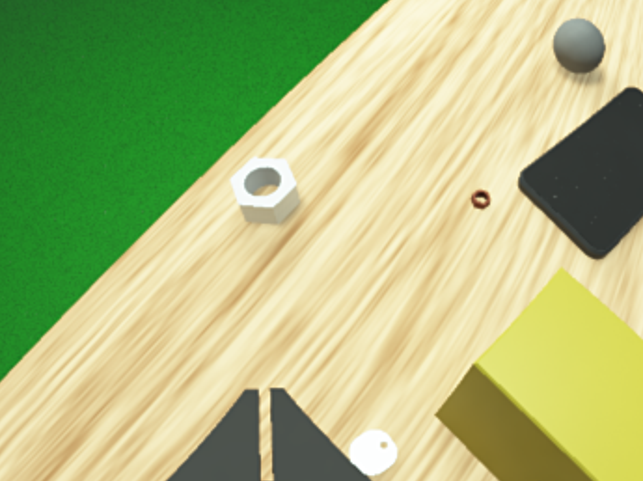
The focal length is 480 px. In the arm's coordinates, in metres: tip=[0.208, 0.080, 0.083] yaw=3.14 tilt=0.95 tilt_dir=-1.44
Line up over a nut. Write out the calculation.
Nut: pixel (263, 178)
Where the gripper would land if lowered straight down: (298, 432)
Gap right in the picture ≈ -0.012 m
Gap up in the picture ≈ 0.139 m
Picture right, in the arm's axes = (cos(yaw), sin(yaw)) = (cos(3.14), sin(3.14)) = (-1.000, 0.002)
Picture up, in the arm's axes = (-sin(yaw), cos(yaw)) = (-0.002, -1.000)
Move = gap right × picture right + gap up × picture up = -0.012 × (-1.000, 0.002) + 0.139 × (-0.002, -1.000) = (0.012, -0.139) m
Goal = tip + move = (0.208, 0.080) + (0.012, -0.139) = (0.220, -0.059) m
Length of the move = √(0.012² + (-0.139)²) = 0.140 m
Lined up before the move (within 0.02 m)? 0.140 ≥ 0.02, so no
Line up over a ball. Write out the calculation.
Ball: pixel (578, 45)
Where the gripper would land if lowered straight down: (298, 432)
Gap right in the picture ≈ 0.206 m
Gap up in the picture ≈ 0.198 m
Picture right, in the arm's axes = (cos(yaw), sin(yaw)) = (cos(3.14), sin(3.14)) = (-1.000, 0.002)
Picture up, in the arm's axes = (-sin(yaw), cos(yaw)) = (-0.002, -1.000)
Move = gap right × picture right + gap up × picture up = 0.206 × (-1.000, 0.002) + 0.198 × (-0.002, -1.000) = (-0.206, -0.198) m
Goal = tip + move = (0.208, 0.080) + (-0.206, -0.198) = (0.002, -0.118) m
Length of the move = √((-0.206)² + (-0.198)²) = 0.286 m
Lined up before the move (within 0.02 m)? 0.286 ≥ 0.02, so no
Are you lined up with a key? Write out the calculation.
Key: pixel (371, 452)
Where the gripper would land if lowered straight down: (298, 432)
Gap right in the picture ≈ 0.030 m
Gap up in the picture ≈ -0.012 m
Picture right, in the arm's axes = (cos(yaw), sin(yaw)) = (cos(3.14), sin(3.14)) = (-1.000, 0.002)
Picture up, in the arm's axes = (-sin(yaw), cos(yaw)) = (-0.002, -1.000)
Move = gap right × picture right + gap up × picture up = 0.030 × (-1.000, 0.002) + (-0.012) × (-0.002, -1.000) = (-0.030, 0.012) m
Goal = tip + move = (0.208, 0.080) + (-0.030, 0.012) = (0.178, 0.092) m
Length of the move = √((-0.030)² + 0.012²) = 0.032 m
Lined up (within 0.02 m)? 0.032 ≥ 0.02, so no
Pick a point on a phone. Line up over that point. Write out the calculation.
Phone: pixel (610, 170)
Where the gripper would land if lowered straight down: (298, 432)
Gap right in the picture ≈ 0.191 m
Gap up in the picture ≈ 0.110 m
Picture right, in the arm's axes = (cos(yaw), sin(yaw)) = (cos(3.14), sin(3.14)) = (-1.000, 0.002)
Picture up, in the arm's axes = (-sin(yaw), cos(yaw)) = (-0.002, -1.000)
Move = gap right × picture right + gap up × picture up = 0.191 × (-1.000, 0.002) + 0.110 × (-0.002, -1.000) = (-0.191, -0.110) m
Goal = tip + move = (0.208, 0.080) + (-0.191, -0.110) = (0.017, -0.030) m
Length of the move = √((-0.191)² + (-0.110)²) = 0.220 m
Lined up before the move (within 0.02 m)? 0.220 ≥ 0.02, so no
